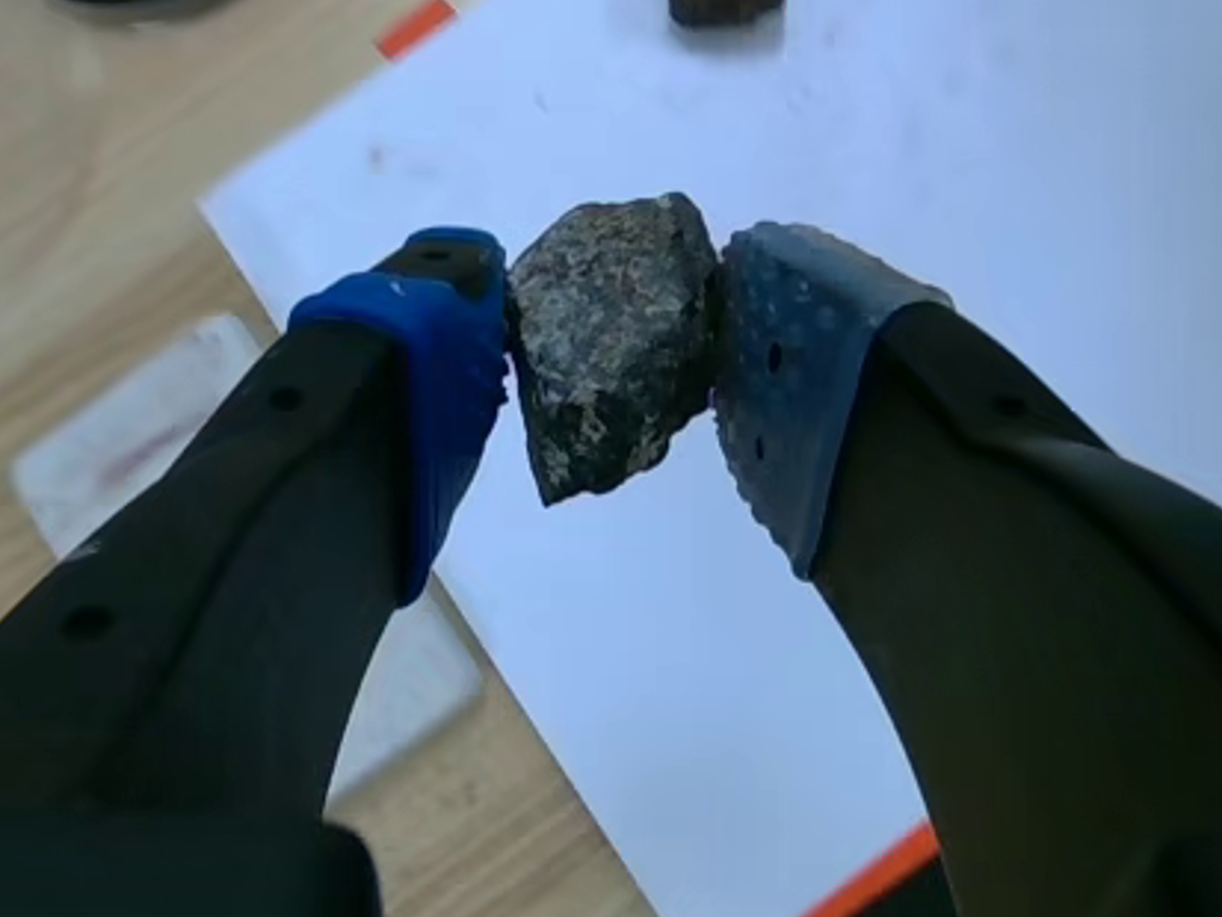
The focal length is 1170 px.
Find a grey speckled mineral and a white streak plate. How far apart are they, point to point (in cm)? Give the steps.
Grey speckled mineral: at (611, 323), depth ≈ 13.6 cm
White streak plate: at (137, 430), depth ≈ 25.8 cm
Gap in the image plane ≈ 9.8 cm
Depth gap = 25.8 − 13.6 = 12.2 cm
Distance = √(gap in the image plane² + depth gap²) = √(9.8² + 12.2²) = 15.6 cm
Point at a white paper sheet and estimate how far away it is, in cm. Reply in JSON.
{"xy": [1037, 119], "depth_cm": 25.7}
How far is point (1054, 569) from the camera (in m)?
0.088
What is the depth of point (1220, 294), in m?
0.246
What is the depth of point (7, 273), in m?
0.281
